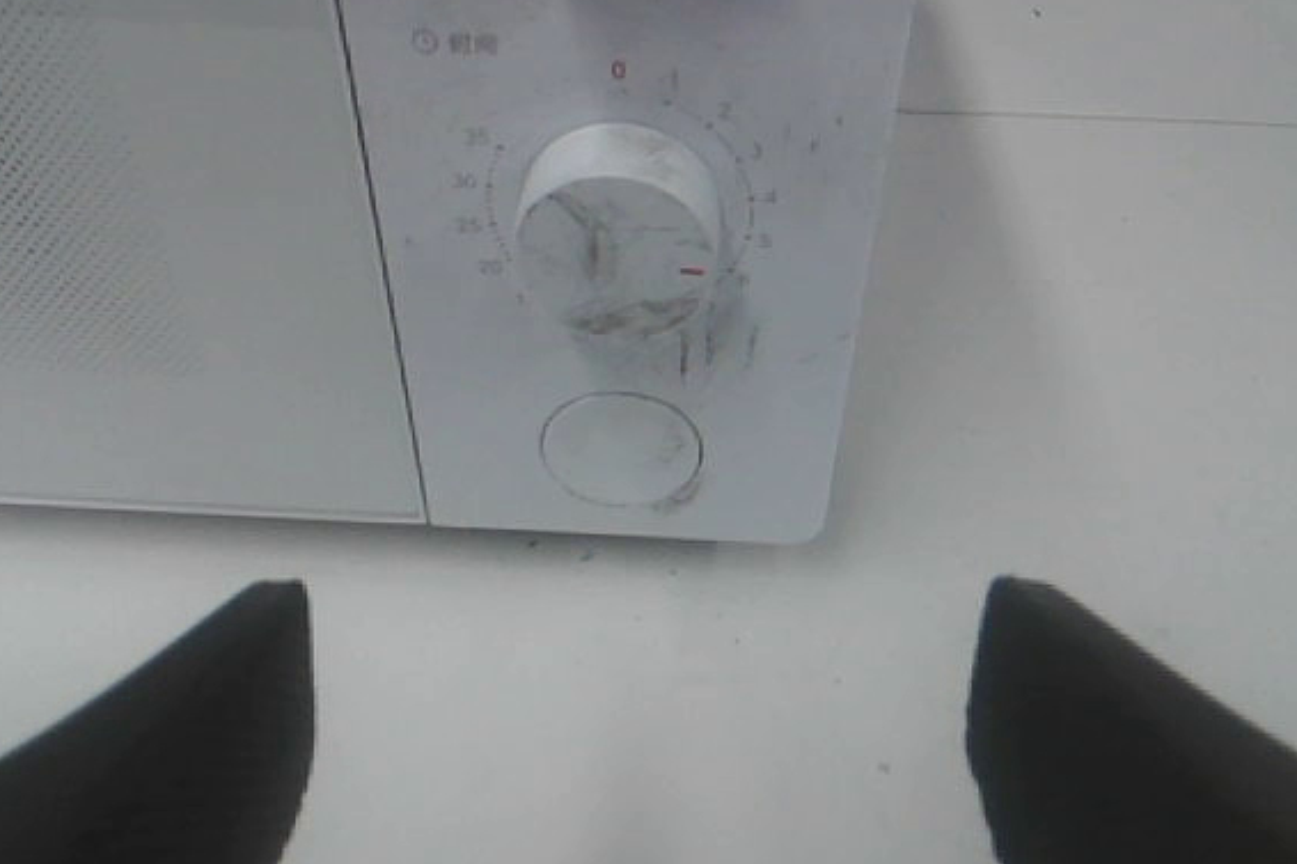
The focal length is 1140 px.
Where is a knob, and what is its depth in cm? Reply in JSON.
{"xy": [622, 202], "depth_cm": 19.1}
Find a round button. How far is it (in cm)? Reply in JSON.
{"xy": [615, 448], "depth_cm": 25.3}
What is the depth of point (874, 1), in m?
0.182
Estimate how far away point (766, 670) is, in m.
0.267
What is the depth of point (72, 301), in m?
0.237
